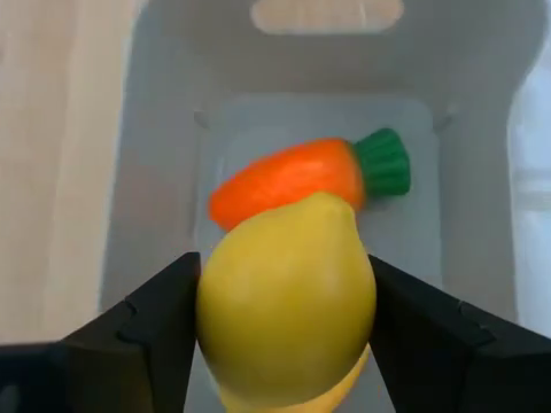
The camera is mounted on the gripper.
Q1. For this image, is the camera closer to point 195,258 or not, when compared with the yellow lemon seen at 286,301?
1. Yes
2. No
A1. 2

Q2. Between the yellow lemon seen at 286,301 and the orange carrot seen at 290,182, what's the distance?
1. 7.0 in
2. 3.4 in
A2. 2

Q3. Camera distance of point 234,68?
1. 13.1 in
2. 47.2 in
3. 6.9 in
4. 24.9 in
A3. 3

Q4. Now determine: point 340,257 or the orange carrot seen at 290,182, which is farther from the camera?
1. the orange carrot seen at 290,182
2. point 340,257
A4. 1

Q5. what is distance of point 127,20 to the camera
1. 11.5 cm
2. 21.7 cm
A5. 2

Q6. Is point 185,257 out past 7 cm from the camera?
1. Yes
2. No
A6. 1

